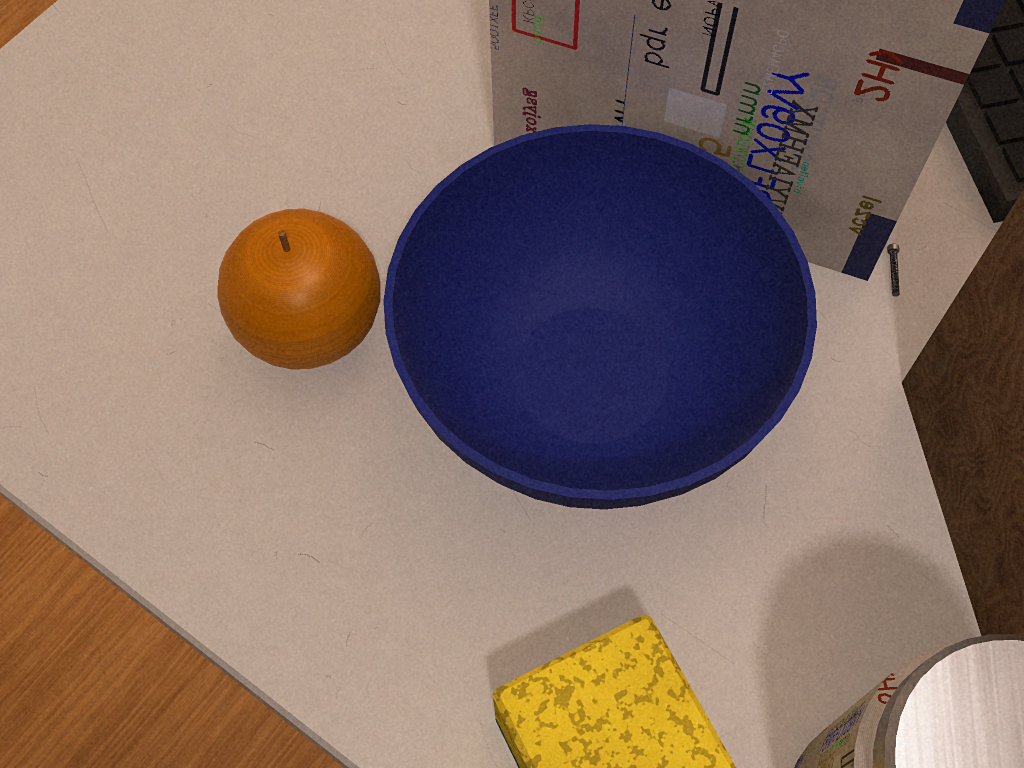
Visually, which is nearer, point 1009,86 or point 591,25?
point 591,25

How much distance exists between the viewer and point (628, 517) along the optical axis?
1.434ft

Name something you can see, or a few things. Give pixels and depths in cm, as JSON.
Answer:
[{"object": "bolt", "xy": [894, 268], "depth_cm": 47.9}]

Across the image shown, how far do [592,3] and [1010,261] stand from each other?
0.159 meters

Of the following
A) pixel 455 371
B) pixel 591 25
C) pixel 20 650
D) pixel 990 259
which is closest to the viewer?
pixel 990 259

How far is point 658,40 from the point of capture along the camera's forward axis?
0.409 m

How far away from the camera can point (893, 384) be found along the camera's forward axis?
46.0 cm

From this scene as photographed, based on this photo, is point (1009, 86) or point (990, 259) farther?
point (1009, 86)

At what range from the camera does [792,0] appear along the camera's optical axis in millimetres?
372

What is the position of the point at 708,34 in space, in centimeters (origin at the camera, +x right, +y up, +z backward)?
(6.5, 11.5, -39.8)

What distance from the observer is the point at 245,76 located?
530mm

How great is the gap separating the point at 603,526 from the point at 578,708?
83mm

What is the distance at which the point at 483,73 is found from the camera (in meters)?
0.529

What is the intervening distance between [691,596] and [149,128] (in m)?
0.301

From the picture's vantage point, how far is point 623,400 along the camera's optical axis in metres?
0.453

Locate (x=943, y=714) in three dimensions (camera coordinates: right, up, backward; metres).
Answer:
(0.104, -0.080, -0.290)

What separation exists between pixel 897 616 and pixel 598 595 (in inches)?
4.10

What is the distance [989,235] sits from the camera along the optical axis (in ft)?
1.606
